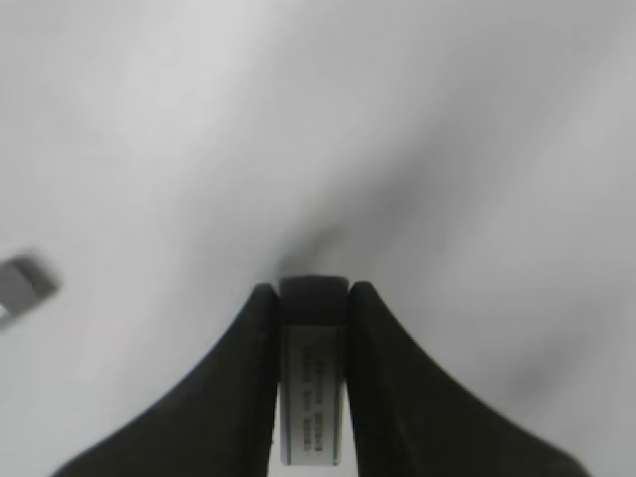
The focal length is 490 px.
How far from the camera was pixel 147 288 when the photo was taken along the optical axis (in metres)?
0.15

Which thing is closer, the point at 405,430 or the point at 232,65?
the point at 405,430

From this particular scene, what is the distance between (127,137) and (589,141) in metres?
0.12

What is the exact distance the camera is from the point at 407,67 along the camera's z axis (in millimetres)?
122

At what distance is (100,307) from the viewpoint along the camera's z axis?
14.8 cm

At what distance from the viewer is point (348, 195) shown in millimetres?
136

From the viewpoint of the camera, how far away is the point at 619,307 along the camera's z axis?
0.492ft

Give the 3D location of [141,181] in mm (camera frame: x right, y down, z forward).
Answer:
(-49, -11, 133)

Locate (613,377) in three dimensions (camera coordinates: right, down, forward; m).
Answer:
(0.095, 0.051, 0.159)

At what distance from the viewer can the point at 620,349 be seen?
0.15 meters

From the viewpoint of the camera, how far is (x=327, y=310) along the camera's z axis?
0.11 m

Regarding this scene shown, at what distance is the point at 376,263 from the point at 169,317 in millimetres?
65

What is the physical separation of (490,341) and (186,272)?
96 mm

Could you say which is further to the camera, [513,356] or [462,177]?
[513,356]

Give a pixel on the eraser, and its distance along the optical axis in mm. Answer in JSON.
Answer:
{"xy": [313, 382], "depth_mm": 113}

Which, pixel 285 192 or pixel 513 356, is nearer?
pixel 285 192

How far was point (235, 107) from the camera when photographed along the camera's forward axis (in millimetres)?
126

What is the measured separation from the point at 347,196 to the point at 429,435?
0.265 feet
